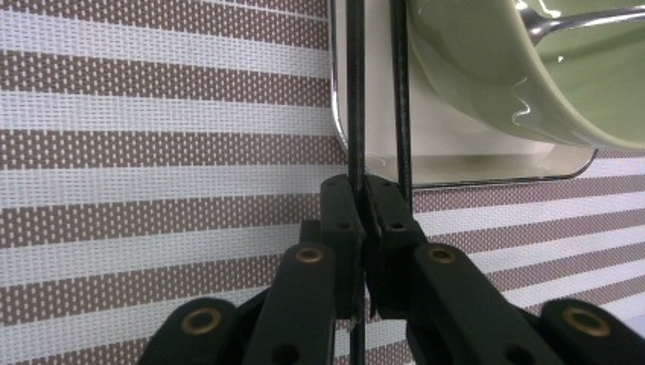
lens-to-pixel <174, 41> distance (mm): 109
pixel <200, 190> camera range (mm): 113
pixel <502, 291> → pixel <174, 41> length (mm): 189
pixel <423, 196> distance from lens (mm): 150
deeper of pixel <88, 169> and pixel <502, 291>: pixel <502, 291>
